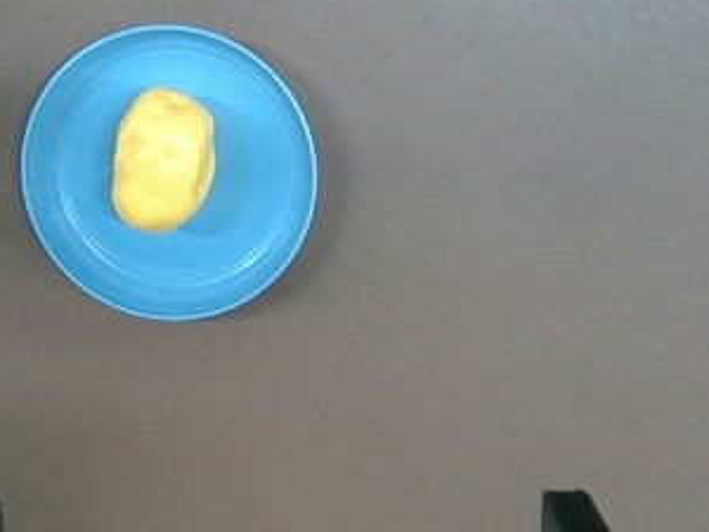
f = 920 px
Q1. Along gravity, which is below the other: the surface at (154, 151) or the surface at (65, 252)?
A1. surface at (65, 252)

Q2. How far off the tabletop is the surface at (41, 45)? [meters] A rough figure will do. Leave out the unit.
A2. 0.00

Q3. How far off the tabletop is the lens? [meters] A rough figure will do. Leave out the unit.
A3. 0.62

